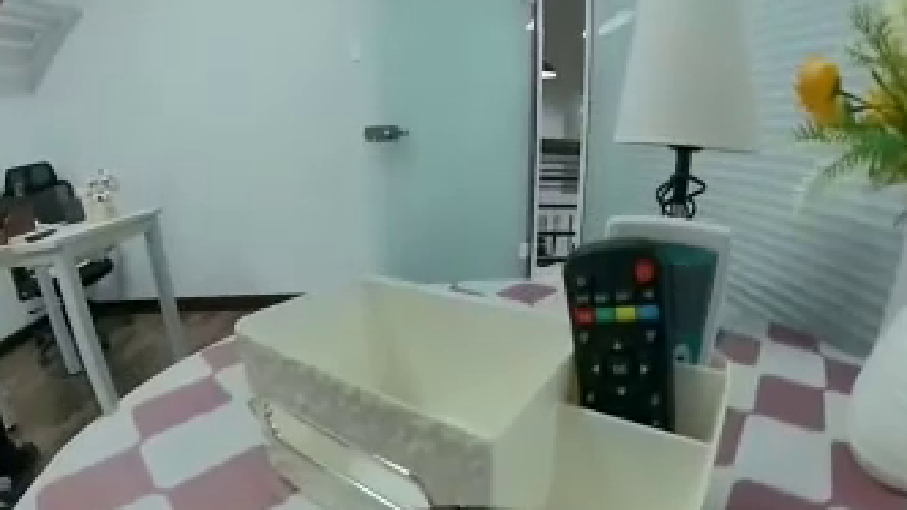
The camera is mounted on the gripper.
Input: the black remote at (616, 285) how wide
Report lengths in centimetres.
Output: 4.3 centimetres.
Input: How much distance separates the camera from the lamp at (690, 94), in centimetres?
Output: 33.8 centimetres.
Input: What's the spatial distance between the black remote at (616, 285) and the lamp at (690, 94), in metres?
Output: 0.292 metres.
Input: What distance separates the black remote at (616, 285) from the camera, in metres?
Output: 0.172 metres.
